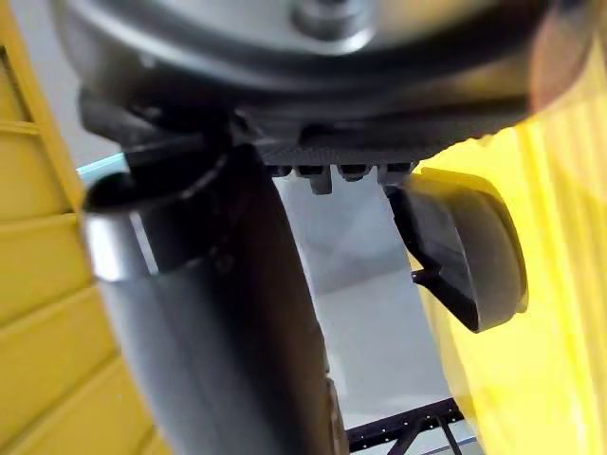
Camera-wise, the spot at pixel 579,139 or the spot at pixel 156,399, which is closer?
the spot at pixel 156,399
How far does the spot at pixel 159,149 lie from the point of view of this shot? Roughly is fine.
5 cm
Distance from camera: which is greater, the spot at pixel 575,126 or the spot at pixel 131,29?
the spot at pixel 575,126
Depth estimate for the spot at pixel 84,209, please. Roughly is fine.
5 cm
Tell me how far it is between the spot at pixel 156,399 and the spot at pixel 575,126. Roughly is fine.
12 cm
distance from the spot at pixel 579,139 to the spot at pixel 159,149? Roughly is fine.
10 cm
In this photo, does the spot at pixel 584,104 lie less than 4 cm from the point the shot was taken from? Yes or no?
no
